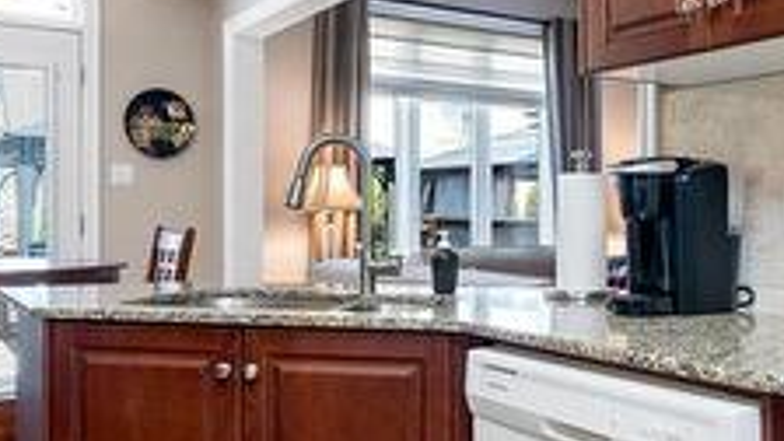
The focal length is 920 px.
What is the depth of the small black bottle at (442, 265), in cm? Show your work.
Endpoints: (444, 233), (444, 298)
Real span ~ 15.7 cm
Apparent span = 298 - 233 = 65 px
Depth = focal length * real span / apparent span = 920 * 15.7 / 65 = 222.2 cm
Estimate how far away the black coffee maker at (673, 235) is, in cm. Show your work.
Endpoints: (681, 156), (681, 315)
Real span ~ 31.8 cm
Apparent span = 315 - 156 = 159 px
Depth = focal length * real span / apparent span = 920 * 31.8 / 159 = 184.0 cm
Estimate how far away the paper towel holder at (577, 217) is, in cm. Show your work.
Endpoints: (581, 150), (580, 301)
Real span ~ 35.0 cm
Apparent span = sqrt((581 - 580)**2 + (301 - 150)**2) = 151 px
Depth = focal length * real span / apparent span = 920 * 35.0 / 151 = 213.2 cm
